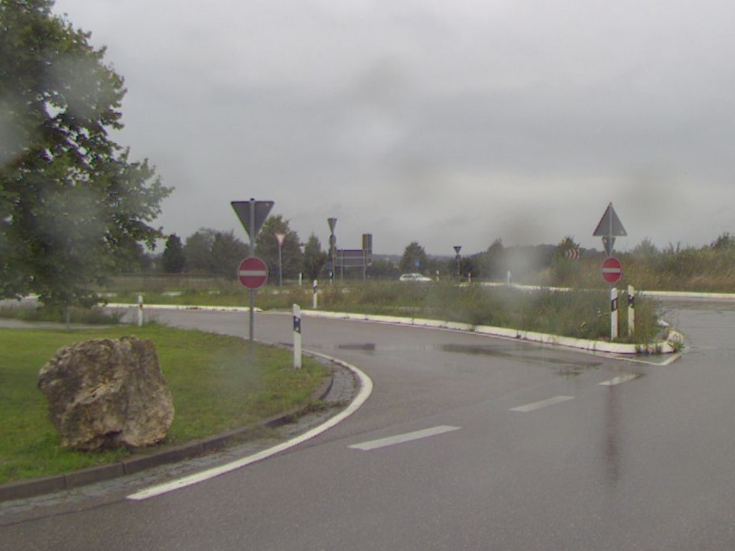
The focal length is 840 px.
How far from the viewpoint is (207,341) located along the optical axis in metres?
20.3

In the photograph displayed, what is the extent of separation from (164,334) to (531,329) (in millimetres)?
9580

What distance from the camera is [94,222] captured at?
11470mm

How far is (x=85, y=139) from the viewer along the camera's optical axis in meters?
12.2

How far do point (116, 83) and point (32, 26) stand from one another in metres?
1.36

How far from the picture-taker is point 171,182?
13.1 metres

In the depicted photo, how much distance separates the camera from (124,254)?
1331 cm

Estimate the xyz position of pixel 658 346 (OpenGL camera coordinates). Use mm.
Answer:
(6006, -1411, -17268)

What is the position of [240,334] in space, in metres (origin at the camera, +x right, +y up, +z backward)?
(-3.24, -1.46, -21.91)

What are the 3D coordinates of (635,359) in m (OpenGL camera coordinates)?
(5.58, -1.68, -17.44)

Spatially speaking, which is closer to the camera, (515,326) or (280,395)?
(280,395)

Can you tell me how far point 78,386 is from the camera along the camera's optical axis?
689 centimetres

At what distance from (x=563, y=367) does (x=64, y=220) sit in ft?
40.5

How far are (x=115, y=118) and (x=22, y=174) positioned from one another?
6.27 feet

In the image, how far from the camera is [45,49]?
11.0 meters

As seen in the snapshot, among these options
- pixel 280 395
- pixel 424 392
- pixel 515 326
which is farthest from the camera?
pixel 515 326

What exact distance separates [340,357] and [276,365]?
87.6 inches

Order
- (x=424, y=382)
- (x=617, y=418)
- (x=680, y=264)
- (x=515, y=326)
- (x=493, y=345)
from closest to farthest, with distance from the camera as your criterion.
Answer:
(x=424, y=382) → (x=617, y=418) → (x=515, y=326) → (x=493, y=345) → (x=680, y=264)

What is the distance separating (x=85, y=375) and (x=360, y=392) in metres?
4.32

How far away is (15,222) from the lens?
1124cm

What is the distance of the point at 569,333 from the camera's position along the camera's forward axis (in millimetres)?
19089

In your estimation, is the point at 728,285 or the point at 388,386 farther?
the point at 728,285

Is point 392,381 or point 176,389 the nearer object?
point 176,389
